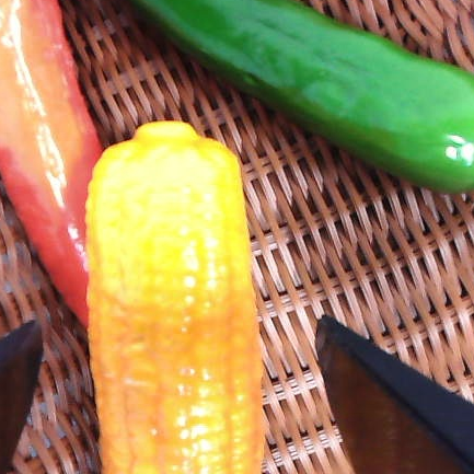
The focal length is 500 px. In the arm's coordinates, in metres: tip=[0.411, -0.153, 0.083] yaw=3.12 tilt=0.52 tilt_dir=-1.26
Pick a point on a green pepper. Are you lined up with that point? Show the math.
Green pepper: at (315, 70)
Going straight down, the gripper lands at: (185, 331)
Error right in the picture ≈ 0.036 m
Error up in the picture ≈ 0.070 m
Picture right, in the arm's axes = (cos(yaw), sin(yaw)) = (cos(3.12), sin(3.12)) = (-1.000, 0.022)
Picture up, in the arm's axes = (-sin(yaw), cos(yaw)) = (-0.022, -1.000)
Move = error right × picture right + error up × picture up = 0.036 × (-1.000, 0.022) + 0.070 × (-0.022, -1.000) = (-0.038, -0.069) m
Goal = tip + move = (0.411, -0.153) + (-0.038, -0.069) = (0.373, -0.222) m
Length of the move = √((-0.038)² + (-0.069)²) = 0.079 m
Lined up (within 0.02 m)? 0.079 ≥ 0.02, so no
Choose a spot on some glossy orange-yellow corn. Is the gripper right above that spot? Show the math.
Glossy orange-yellow corn: at (173, 310)
Going straight down, the gripper lands at: (185, 331)
Error right in the picture ≈ -0.002 m
Error up in the picture ≈ 0.005 m
Picture right, in the arm's axes = (cos(yaw), sin(yaw)) = (cos(3.12), sin(3.12)) = (-1.000, 0.022)
Picture up, in the arm's axes = (-sin(yaw), cos(yaw)) = (-0.022, -1.000)
Move = error right × picture right + error up × picture up = -0.002 × (-1.000, 0.022) + 0.005 × (-0.022, -1.000) = (0.002, -0.005) m
Goal = tip + move = (0.411, -0.153) + (0.002, -0.005) = (0.413, -0.158) m
Length of the move = √(0.002² + (-0.005)²) = 0.005 m
Lined up (within 0.02 m)? 0.005 < 0.02, so yes
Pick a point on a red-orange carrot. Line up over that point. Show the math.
Red-orange carrot: at (14, 90)
Going straight down, the gripper lands at: (185, 331)
Error right in the picture ≈ -0.047 m
Error up in the picture ≈ 0.065 m
Picture right, in the arm's axes = (cos(yaw), sin(yaw)) = (cos(3.12), sin(3.12)) = (-1.000, 0.022)
Picture up, in the arm's axes = (-sin(yaw), cos(yaw)) = (-0.022, -1.000)
Move = error right × picture right + error up × picture up = -0.047 × (-1.000, 0.022) + 0.065 × (-0.022, -1.000) = (0.046, -0.066) m
Goal = tip + move = (0.411, -0.153) + (0.046, -0.066) = (0.457, -0.219) m
Length of the move = √(0.046² + (-0.066)²) = 0.080 m
Lined up before the move (within 0.02 m)? 0.080 ≥ 0.02, so no
